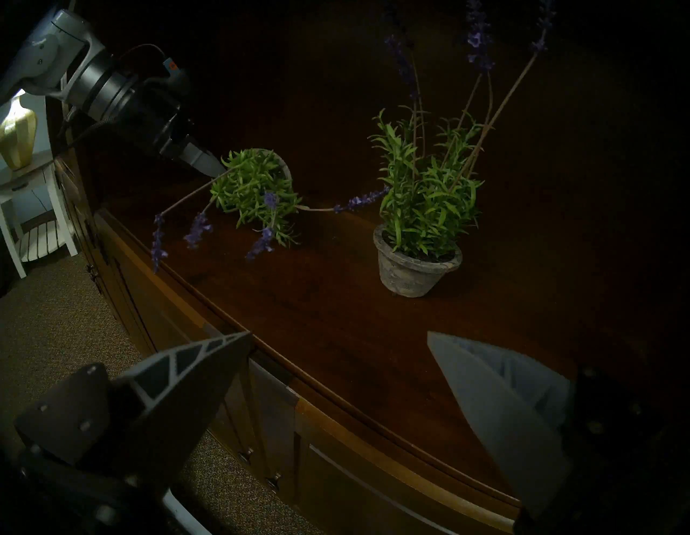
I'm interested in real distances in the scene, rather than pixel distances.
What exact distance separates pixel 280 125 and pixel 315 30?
0.554ft

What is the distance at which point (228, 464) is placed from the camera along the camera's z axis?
72.4cm

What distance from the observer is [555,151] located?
0.852 feet

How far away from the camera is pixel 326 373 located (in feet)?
0.703

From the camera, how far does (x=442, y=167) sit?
0.754 ft

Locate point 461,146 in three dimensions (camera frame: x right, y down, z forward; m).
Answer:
(0.104, -0.103, 0.214)

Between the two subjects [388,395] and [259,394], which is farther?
[259,394]

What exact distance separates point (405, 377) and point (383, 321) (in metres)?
0.064

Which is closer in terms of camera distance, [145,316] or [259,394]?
[259,394]

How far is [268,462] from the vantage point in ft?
1.249

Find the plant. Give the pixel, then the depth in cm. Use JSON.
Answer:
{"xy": [253, 187], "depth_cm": 31.9}

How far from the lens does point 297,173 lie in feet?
1.595

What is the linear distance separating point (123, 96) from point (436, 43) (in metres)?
0.371

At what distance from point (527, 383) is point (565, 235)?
33.1 centimetres

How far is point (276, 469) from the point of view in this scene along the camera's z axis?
37.4 cm

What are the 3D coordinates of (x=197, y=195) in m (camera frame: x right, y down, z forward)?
(-0.257, -0.125, 0.450)

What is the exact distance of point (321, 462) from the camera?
0.248 meters

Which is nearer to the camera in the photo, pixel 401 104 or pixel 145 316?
pixel 401 104
